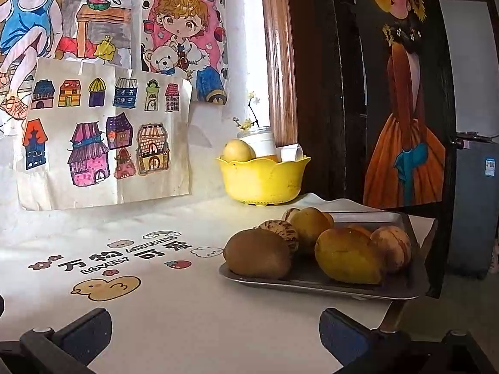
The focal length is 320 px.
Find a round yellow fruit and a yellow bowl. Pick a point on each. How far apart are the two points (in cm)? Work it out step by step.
Round yellow fruit: at (236, 151), depth ≈ 61.4 cm
Yellow bowl: at (258, 180), depth ≈ 62.8 cm
Difference in the image plane ≈ 7.0 cm
Depth difference = 62.8 − 61.4 = 1.4 cm
Straight-line distance = √(difference in the image plane² + depth difference²) = √(7.0² + 1.4²) = 7.1 cm
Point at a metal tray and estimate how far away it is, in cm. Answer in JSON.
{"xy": [408, 289], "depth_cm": 24.6}
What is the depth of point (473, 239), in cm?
144.0
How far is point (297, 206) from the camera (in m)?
0.666
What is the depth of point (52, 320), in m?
0.240
